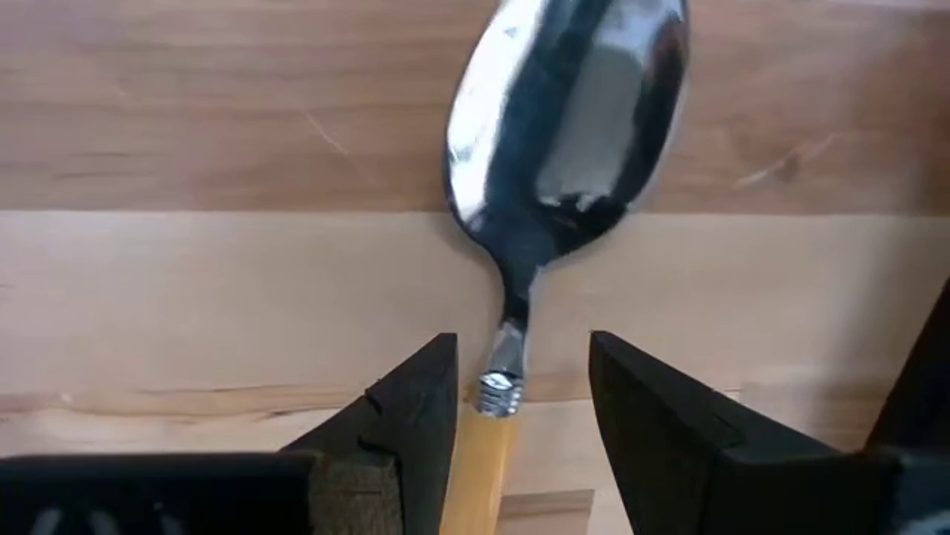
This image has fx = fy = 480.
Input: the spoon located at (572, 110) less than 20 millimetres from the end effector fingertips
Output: no
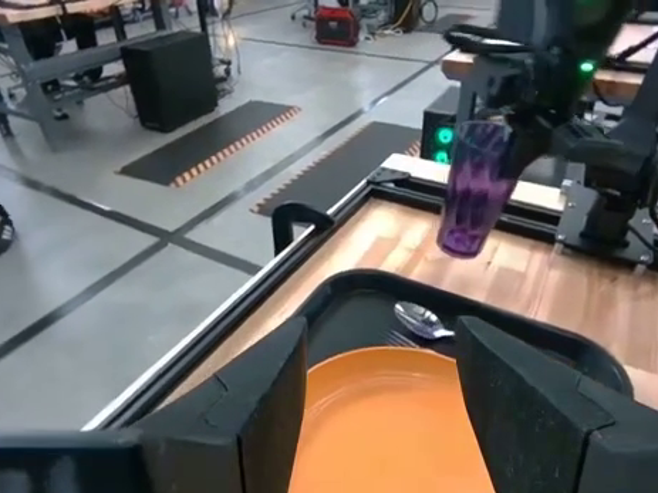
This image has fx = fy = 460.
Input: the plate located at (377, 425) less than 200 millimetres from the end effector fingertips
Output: no
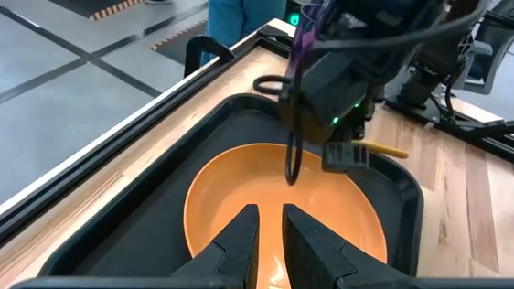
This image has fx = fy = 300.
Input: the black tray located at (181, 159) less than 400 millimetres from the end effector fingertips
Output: yes
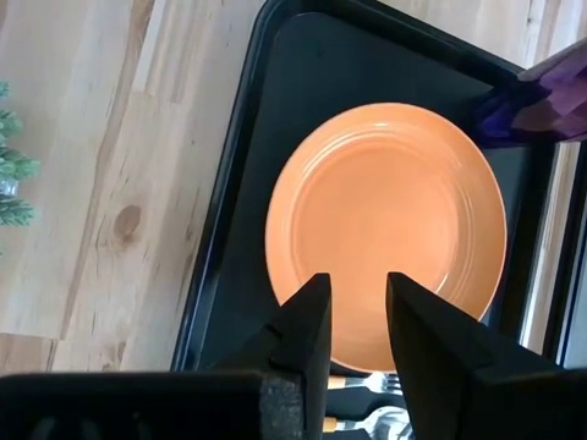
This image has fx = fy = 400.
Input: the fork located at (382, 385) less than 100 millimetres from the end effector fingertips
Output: no
